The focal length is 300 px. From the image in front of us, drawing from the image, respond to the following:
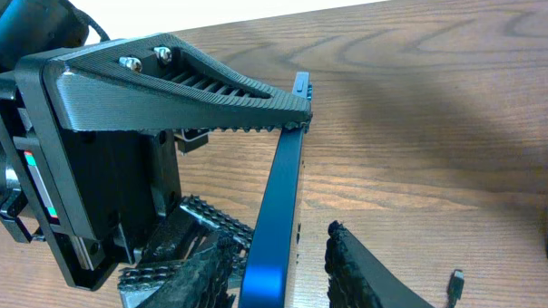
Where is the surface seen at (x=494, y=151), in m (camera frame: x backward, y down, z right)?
(-0.373, -0.003, 0.282)

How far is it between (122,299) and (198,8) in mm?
526

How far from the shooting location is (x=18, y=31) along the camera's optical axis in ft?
0.486

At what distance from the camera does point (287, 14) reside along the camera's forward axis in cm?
53.4

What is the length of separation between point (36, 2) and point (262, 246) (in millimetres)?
186

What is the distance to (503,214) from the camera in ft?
1.137

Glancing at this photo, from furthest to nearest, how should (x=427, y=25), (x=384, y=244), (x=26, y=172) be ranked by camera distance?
1. (x=427, y=25)
2. (x=384, y=244)
3. (x=26, y=172)

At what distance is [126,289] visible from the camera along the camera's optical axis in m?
0.128

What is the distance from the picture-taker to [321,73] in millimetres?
473

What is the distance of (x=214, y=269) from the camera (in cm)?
7.2

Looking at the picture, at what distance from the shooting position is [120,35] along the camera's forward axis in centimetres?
61.1

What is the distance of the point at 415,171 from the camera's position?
386mm

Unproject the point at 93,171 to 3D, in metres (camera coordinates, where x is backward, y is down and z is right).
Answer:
(-0.105, 0.006, -0.065)

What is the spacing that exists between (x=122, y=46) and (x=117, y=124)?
0.028 meters

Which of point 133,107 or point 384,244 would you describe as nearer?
point 133,107

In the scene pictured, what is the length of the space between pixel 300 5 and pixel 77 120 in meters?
0.508

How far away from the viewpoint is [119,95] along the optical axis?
84mm

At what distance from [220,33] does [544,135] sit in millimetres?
522

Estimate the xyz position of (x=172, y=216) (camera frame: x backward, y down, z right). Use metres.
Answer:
(-0.169, 0.036, -0.058)

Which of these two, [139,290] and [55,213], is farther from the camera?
[139,290]

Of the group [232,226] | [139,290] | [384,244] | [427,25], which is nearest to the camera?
[139,290]

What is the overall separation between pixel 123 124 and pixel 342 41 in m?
0.464

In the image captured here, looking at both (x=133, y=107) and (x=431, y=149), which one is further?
(x=431, y=149)
